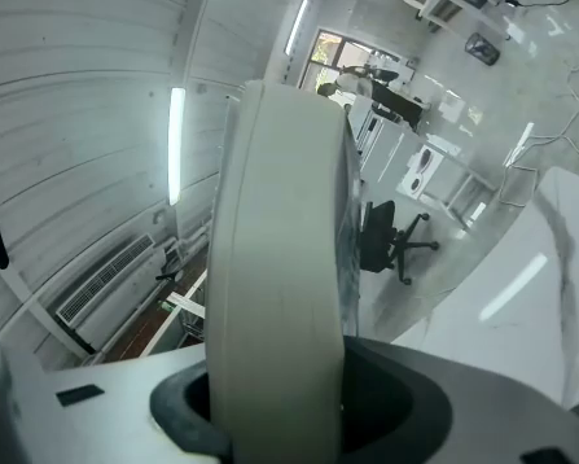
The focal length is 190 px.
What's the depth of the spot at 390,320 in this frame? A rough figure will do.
approximately 5ft

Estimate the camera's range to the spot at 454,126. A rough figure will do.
approximately 5ft

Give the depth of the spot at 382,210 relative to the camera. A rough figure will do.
approximately 5ft

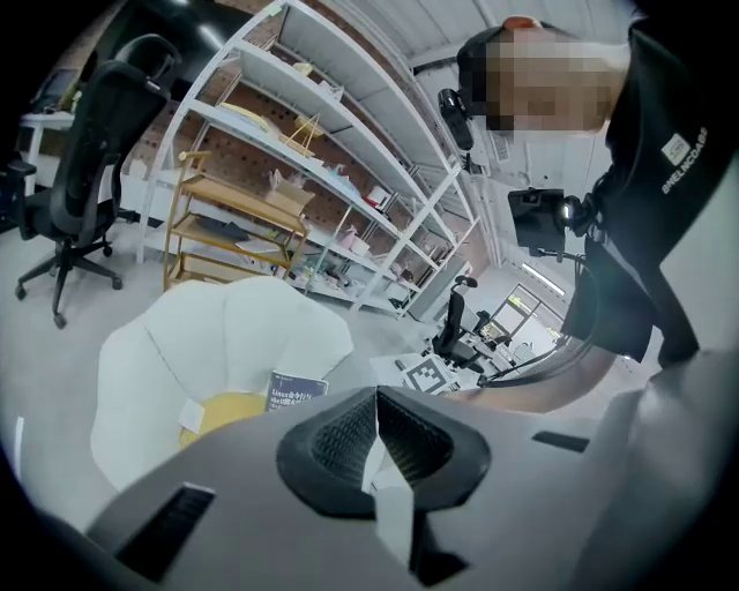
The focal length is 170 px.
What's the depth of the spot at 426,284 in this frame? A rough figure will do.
approximately 8ft

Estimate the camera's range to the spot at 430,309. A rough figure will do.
approximately 11ft

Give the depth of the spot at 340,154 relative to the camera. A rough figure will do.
approximately 5ft

